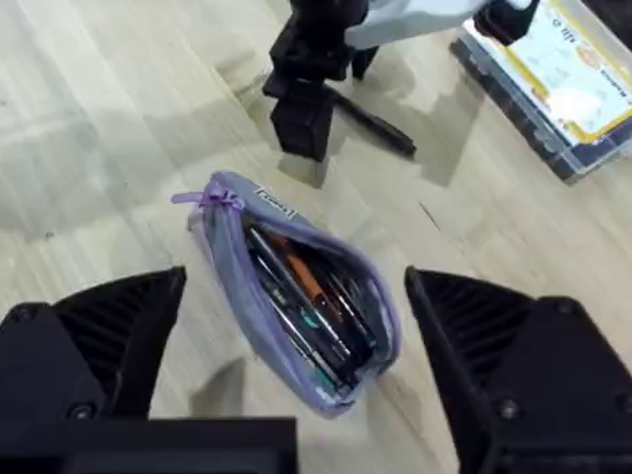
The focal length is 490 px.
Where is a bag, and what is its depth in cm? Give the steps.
Location: (298, 302)
Edge pixels: (222, 170), (363, 383)
Apparent size = √((363 − 222)² + (383 − 170)²) = 255 px
Real size ≈ 20.9 cm
Depth = focal length × real size ÷ apparent size = 490 × 20.9 ÷ 255 = 40.2 cm
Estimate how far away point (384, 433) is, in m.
0.41
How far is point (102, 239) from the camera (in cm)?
45.2
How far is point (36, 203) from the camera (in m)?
0.46
